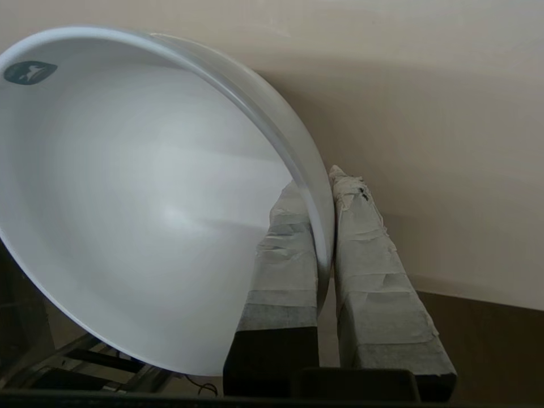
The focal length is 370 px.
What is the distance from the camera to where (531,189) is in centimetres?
16.1

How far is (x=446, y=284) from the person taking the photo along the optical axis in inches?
7.49

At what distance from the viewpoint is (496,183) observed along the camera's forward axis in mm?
167

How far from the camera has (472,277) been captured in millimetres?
183

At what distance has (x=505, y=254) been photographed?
174 mm

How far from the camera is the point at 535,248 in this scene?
168 millimetres
